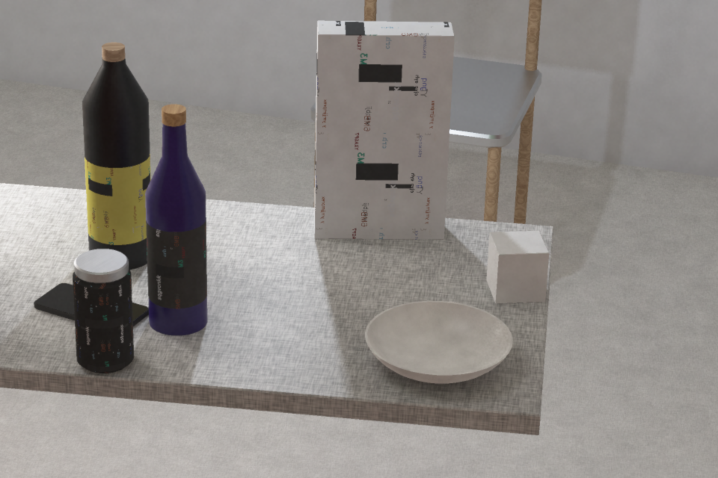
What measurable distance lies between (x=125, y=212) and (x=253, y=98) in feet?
8.577

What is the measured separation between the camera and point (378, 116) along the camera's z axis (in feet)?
8.475

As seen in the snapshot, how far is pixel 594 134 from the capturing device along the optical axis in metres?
4.891

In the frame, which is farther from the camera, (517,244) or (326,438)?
(326,438)

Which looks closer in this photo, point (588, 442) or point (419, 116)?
point (419, 116)

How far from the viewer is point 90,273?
7.421 ft

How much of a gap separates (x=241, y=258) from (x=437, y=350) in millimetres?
359

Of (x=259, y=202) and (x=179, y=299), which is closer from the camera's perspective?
(x=179, y=299)

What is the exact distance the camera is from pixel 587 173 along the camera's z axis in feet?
15.913

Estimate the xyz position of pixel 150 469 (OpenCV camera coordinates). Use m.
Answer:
(-0.400, 0.443, 3.605)

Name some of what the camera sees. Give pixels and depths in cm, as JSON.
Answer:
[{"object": "bottle", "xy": [176, 235], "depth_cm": 234.8}]

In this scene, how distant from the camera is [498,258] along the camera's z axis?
8.135 feet

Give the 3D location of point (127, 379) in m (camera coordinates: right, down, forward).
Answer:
(-0.286, 0.174, 2.318)

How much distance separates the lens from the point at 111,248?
255.2 centimetres

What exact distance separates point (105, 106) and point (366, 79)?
0.358 metres

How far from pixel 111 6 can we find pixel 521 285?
9.335ft

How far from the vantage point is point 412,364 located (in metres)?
2.359

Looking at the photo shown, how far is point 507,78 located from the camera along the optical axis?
13.788 ft
